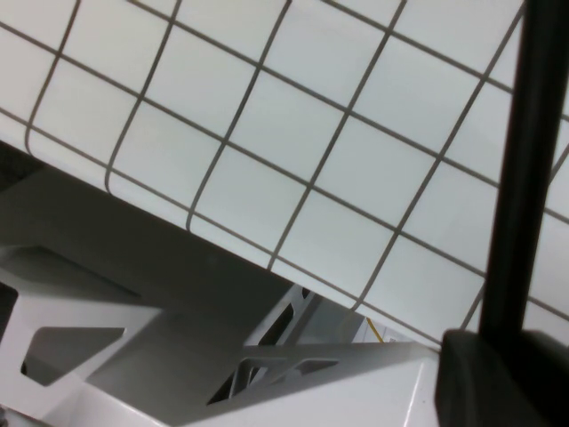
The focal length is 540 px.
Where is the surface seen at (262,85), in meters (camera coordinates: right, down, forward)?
(-0.009, -0.065, 0.251)

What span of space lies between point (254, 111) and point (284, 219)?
52 mm

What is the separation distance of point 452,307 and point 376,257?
0.045 m

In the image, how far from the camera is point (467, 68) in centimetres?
24.9

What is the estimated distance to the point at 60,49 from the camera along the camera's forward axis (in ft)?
0.843

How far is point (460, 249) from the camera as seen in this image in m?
0.260

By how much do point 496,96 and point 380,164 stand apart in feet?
0.199

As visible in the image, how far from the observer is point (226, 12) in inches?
9.78

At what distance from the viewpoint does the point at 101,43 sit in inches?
10.03

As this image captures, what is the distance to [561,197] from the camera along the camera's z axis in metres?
0.258

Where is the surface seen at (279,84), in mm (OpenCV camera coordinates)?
(-1, -66, 251)

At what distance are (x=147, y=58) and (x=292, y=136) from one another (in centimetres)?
7.7

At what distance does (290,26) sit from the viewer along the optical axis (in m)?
0.248

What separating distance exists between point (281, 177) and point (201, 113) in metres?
0.048

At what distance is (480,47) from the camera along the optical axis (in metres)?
0.248

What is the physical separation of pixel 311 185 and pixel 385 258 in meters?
0.050

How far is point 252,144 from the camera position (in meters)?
0.254

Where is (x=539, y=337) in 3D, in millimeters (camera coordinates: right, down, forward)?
(53, 23, 112)
